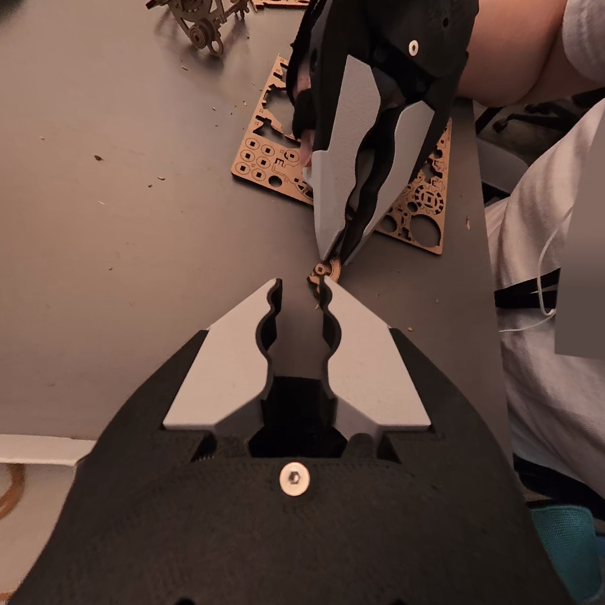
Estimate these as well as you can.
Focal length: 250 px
[INFO] point [547, 202] z-depth: 21 centimetres
[INFO] spatial distance point [447, 332] to point [107, 419]: 23 centimetres
[INFO] shallower of point [447, 332] and point [107, 419]: point [107, 419]
[INFO] depth reading for point [496, 150]: 45 centimetres
[INFO] measured depth of point [279, 446]: 14 centimetres
